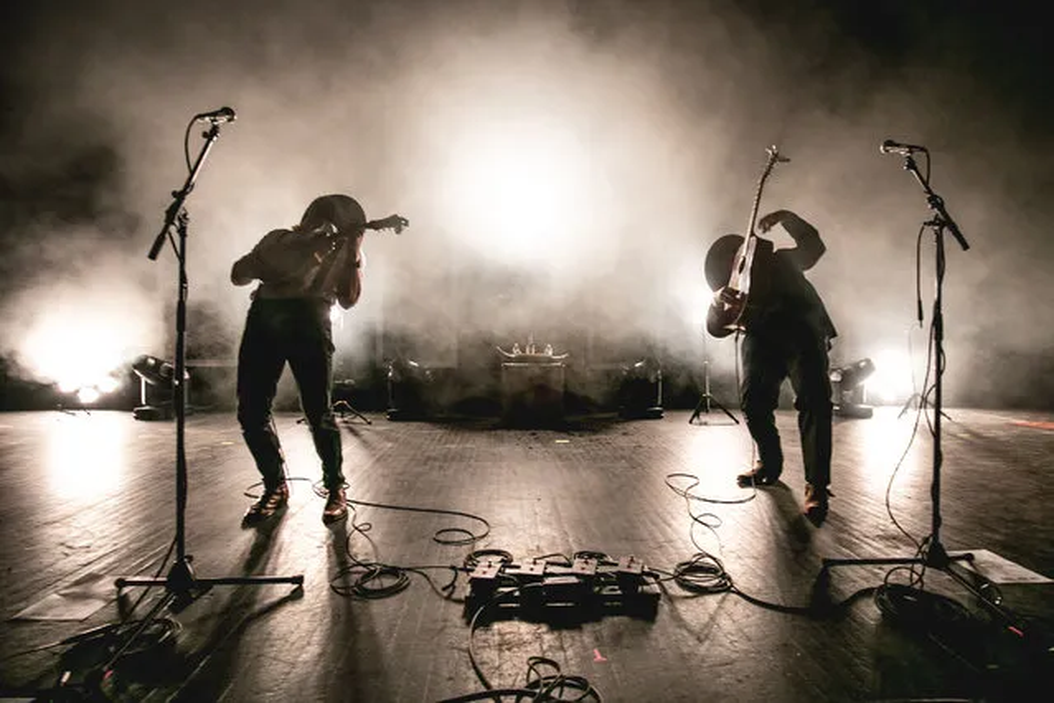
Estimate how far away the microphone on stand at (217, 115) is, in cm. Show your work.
Opposite edges: (196, 119), (235, 112)
True size ≈ 15.6 cm
Size in the image = √((235 - 196)² + (119 - 112)²) = 40 px
Focal length ≈ 550 px
Depth = focal length · true size / size in the image = 550 · 15.6 / 40 = 214.5 cm
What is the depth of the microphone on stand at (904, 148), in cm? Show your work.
Opposite edges: (880, 145), (928, 152)
True size ≈ 21.3 cm
Size in the image = √((928 - 880)² + (152 - 145)²) = 49 px
Depth = focal length · true size / size in the image = 550 · 21.3 / 49 = 239.1 cm
